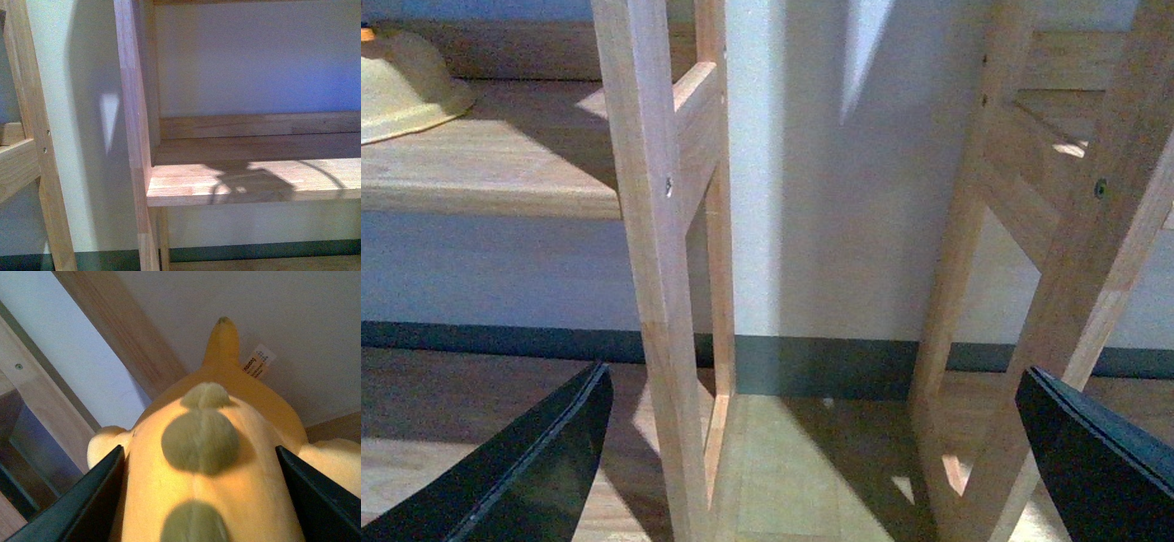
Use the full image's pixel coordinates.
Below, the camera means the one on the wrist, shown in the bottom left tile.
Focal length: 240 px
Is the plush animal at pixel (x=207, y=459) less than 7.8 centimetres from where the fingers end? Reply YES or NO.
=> YES.
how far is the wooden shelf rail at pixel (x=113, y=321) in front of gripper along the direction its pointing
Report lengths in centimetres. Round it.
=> 21 centimetres.
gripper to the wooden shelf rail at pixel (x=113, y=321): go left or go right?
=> Left.
